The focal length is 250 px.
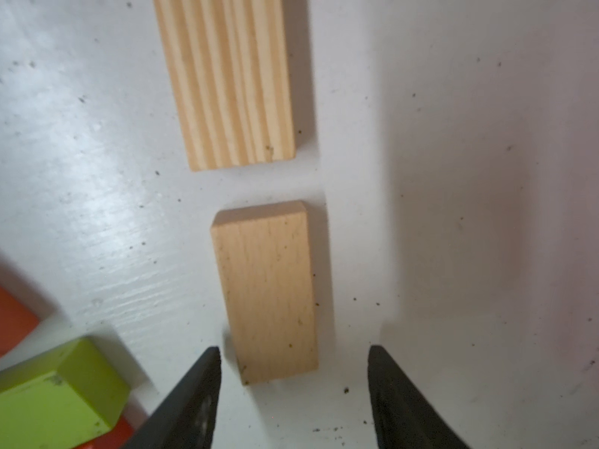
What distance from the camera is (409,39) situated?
0.272 feet

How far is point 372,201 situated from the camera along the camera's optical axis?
0.324 ft

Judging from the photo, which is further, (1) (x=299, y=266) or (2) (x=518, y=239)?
(2) (x=518, y=239)

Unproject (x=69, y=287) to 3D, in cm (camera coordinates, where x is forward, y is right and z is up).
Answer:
(8.5, -8.0, -2.0)

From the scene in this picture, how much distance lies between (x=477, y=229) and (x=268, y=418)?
128mm

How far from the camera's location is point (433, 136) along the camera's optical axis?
96 mm

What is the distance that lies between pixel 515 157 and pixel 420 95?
0.052m

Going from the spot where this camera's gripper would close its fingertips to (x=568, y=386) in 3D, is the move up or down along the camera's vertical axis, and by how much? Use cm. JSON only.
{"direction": "down", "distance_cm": 5.0}

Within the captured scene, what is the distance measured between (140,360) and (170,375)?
14mm

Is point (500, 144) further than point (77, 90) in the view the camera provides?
Yes

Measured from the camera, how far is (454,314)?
0.128 m

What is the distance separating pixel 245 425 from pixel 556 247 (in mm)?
173

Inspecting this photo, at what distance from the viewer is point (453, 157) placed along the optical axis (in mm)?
100

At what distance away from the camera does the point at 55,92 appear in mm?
68

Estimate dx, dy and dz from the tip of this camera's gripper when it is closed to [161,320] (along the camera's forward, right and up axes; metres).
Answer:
(0.000, -0.051, 0.014)

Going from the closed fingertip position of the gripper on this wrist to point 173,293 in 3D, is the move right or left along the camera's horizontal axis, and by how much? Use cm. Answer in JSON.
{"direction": "left", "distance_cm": 4.5}

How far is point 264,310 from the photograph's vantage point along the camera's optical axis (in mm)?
89

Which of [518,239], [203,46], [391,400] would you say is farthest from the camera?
[518,239]

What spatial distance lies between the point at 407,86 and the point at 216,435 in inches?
6.41

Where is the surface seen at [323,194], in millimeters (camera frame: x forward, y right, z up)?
(94, 9, 11)

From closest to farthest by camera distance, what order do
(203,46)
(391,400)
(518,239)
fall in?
(203,46), (391,400), (518,239)

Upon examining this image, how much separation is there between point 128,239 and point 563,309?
0.217 m

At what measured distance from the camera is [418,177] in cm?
9.9

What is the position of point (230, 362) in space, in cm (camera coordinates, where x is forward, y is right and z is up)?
(10.9, -3.0, -5.6)

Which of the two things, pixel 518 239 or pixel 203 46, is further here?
pixel 518 239

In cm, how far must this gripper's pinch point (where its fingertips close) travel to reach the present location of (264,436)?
6.2

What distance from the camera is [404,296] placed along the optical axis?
11.8cm
